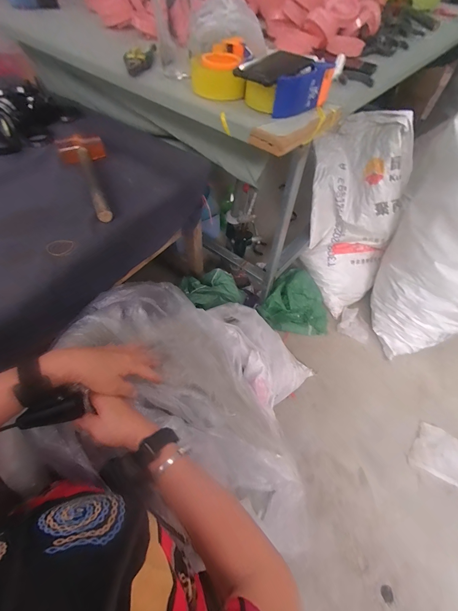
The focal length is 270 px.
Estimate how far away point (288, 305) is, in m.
1.013
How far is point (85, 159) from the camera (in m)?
0.603
